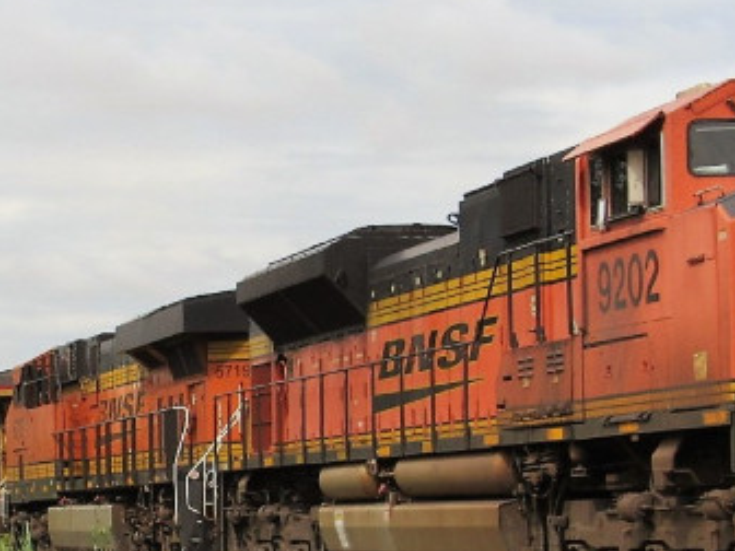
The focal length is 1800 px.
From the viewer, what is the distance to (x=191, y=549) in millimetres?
20756

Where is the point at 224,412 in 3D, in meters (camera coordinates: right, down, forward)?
(-1.66, 1.58, 20.69)

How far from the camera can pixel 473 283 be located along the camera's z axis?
1545cm

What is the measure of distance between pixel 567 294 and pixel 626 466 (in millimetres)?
1379

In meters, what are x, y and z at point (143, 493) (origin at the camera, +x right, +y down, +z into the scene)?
(-2.89, 2.80, 22.95)

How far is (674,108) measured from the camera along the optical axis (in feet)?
40.1

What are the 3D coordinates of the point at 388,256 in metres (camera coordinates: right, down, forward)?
(0.20, -0.18, 17.88)

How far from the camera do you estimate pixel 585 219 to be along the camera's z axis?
13352 millimetres

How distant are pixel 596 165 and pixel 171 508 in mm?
10287

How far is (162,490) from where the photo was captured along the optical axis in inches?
872

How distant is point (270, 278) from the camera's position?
19.5 metres

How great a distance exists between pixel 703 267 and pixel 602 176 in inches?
66.4

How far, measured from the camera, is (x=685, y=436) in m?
12.1

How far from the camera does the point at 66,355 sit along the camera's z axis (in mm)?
27350

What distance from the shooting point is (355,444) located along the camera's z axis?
56.4ft

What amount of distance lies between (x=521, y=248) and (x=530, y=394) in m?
1.33

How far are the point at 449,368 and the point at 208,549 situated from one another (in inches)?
241

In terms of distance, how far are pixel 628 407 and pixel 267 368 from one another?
815cm
